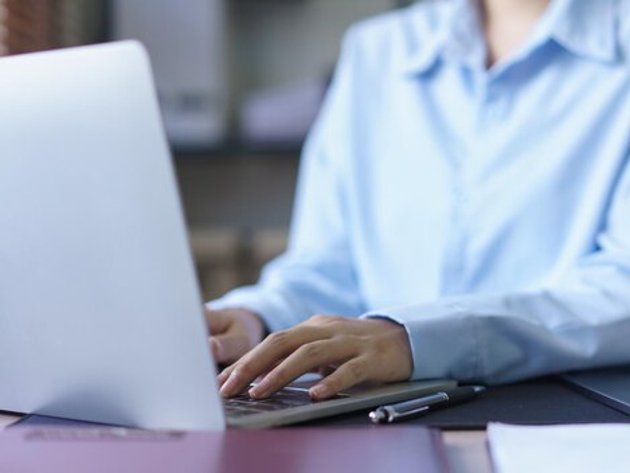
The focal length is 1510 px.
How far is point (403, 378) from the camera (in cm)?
149.8
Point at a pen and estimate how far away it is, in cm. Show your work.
Pixel: (423, 405)
Edge pixels: (370, 418), (484, 389)
Size in the image = √((484 - 370)² + (418 - 389)²) = 118 px
Real size ≈ 10.5 cm
Distance from the camera = focal length · real size / size in the image = 1510 · 10.5 / 118 = 134.4 cm
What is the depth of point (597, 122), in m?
1.93
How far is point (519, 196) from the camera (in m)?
1.96
